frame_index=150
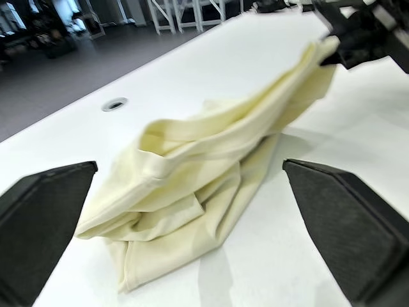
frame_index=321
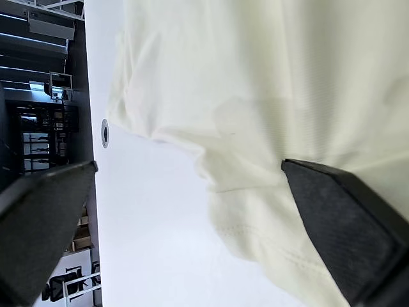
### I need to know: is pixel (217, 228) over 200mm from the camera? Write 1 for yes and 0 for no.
0

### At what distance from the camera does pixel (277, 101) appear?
Around 88mm.

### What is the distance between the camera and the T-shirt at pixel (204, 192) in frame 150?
Approximately 206mm.

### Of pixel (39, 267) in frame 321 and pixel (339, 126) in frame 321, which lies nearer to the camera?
Pixel (39, 267) in frame 321 sits closer.

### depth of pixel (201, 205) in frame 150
That's 201mm.

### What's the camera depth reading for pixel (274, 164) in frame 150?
Roughly 225mm from the viewpoint.

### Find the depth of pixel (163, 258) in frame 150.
173mm.

